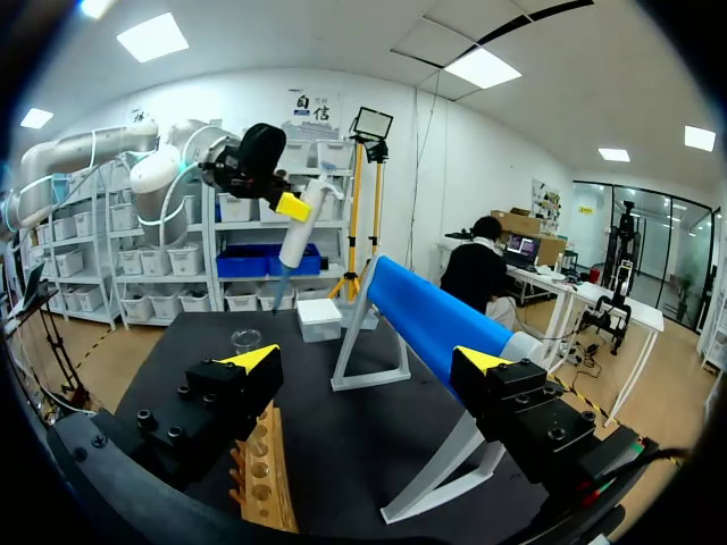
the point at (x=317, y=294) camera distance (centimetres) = 217.2
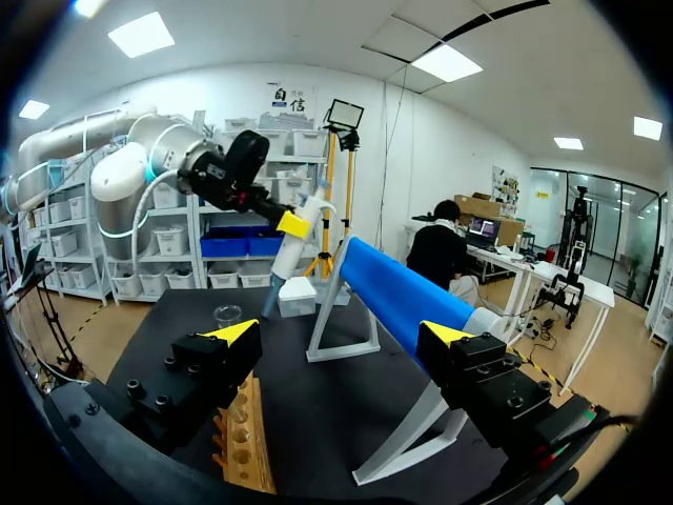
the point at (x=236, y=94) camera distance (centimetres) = 179.5
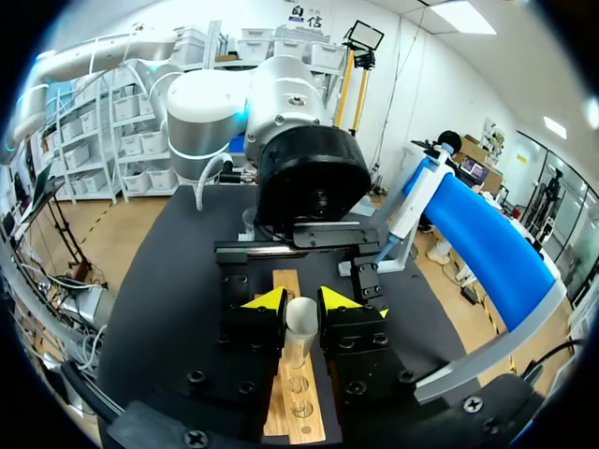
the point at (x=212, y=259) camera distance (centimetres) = 38.2
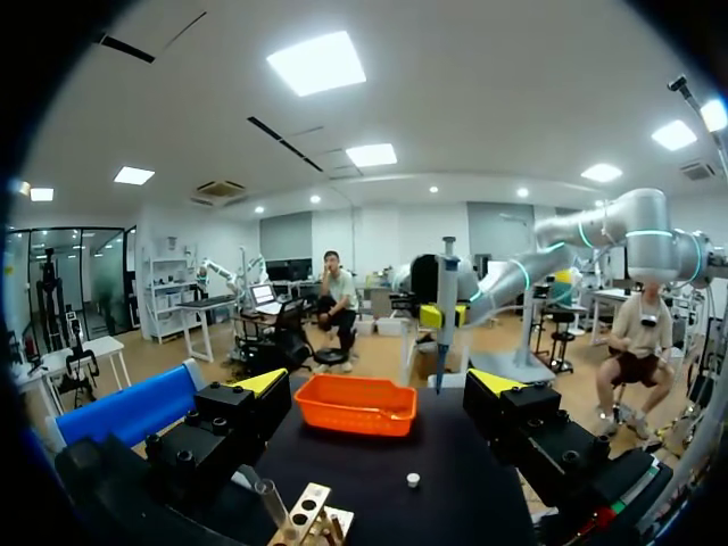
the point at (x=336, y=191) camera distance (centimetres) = 429.0
